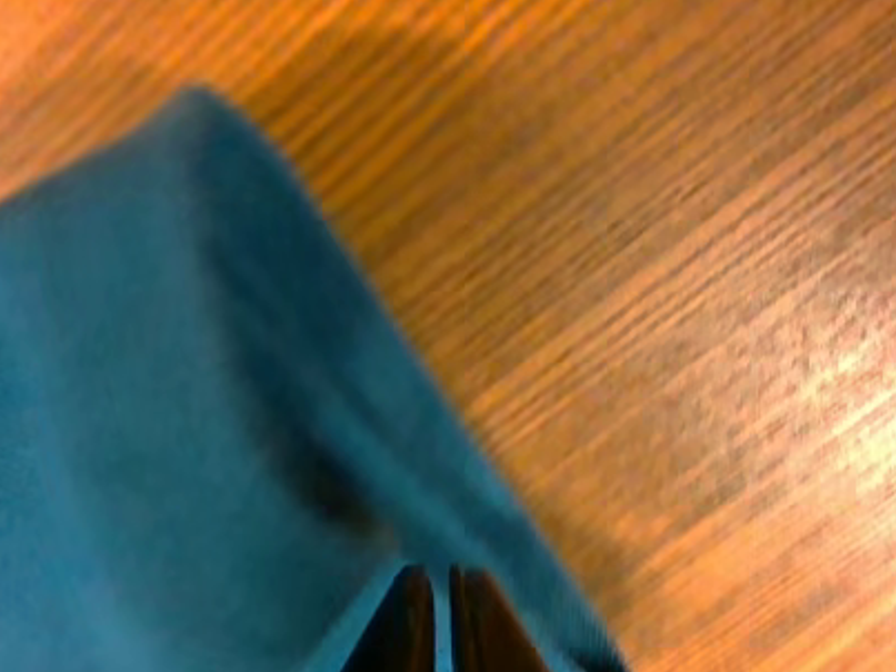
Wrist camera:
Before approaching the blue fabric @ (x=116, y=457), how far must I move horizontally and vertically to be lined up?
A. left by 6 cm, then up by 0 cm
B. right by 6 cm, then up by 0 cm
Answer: A.
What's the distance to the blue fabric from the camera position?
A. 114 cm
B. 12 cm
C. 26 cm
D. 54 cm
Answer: B.
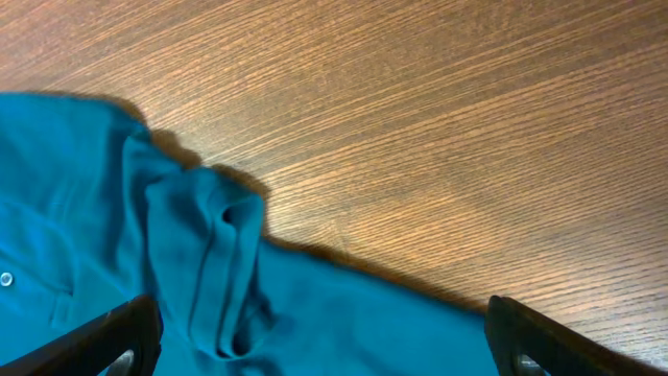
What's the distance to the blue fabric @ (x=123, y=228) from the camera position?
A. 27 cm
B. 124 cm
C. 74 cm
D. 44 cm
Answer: A.
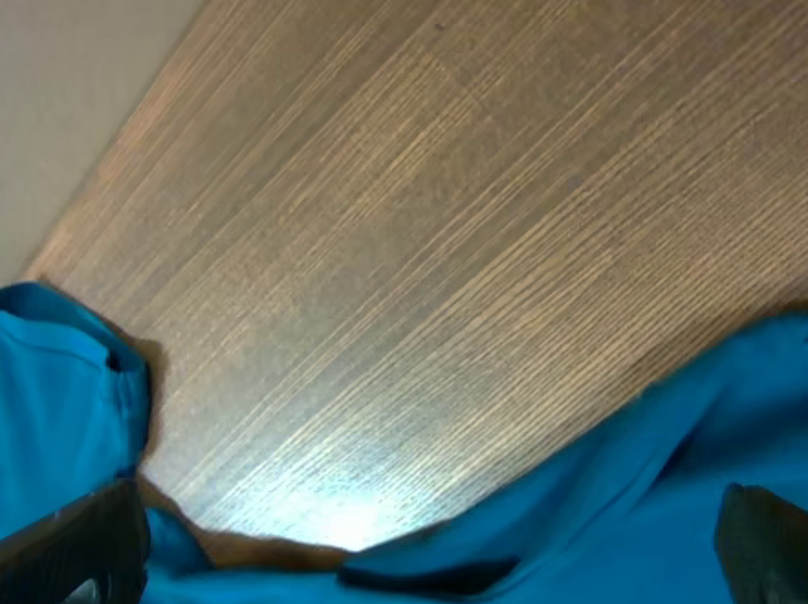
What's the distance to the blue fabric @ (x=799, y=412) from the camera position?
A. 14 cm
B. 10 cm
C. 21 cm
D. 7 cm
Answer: C.
